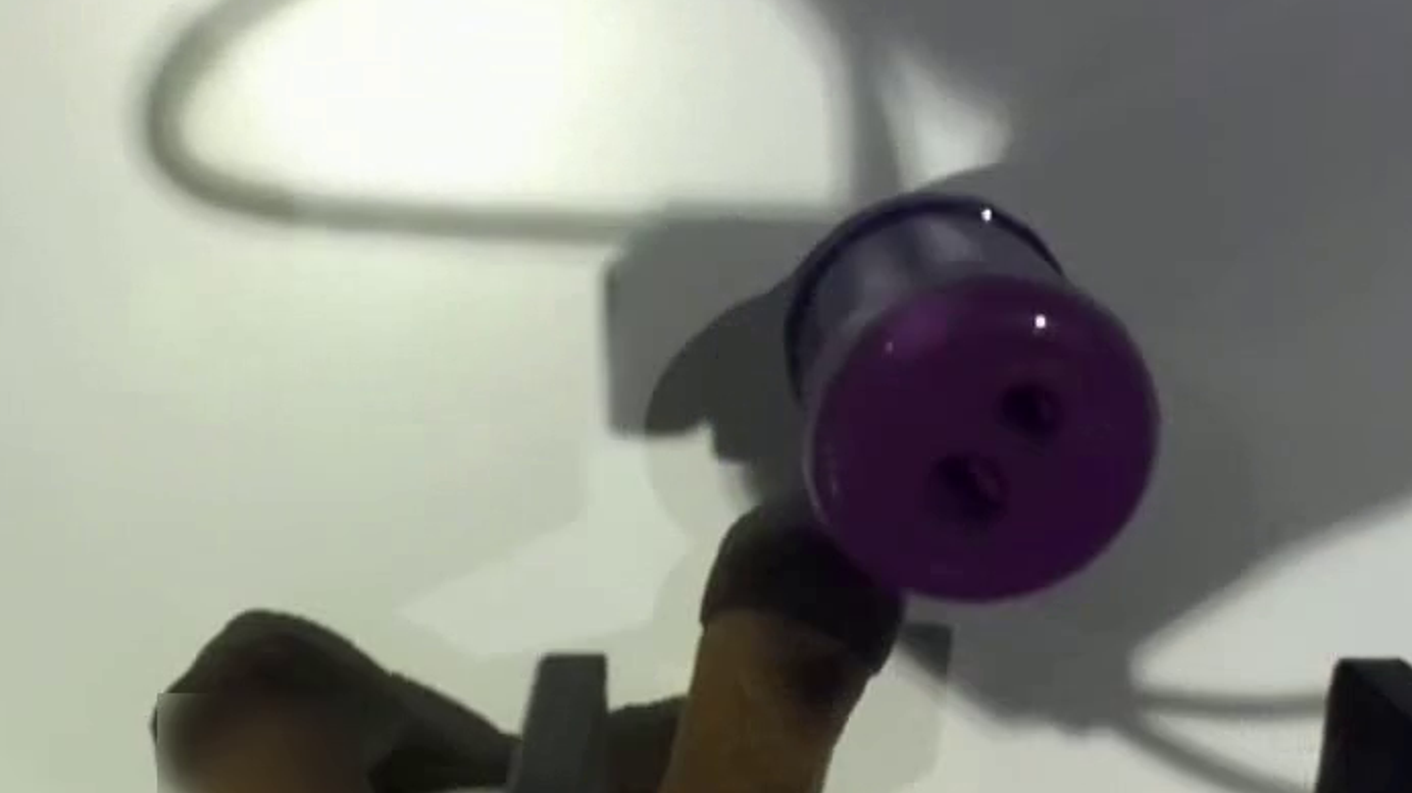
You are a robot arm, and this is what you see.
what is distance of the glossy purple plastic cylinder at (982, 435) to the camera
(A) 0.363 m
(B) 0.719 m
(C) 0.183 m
C
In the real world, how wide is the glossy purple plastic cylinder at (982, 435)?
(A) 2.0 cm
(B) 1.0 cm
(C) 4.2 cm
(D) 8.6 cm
C
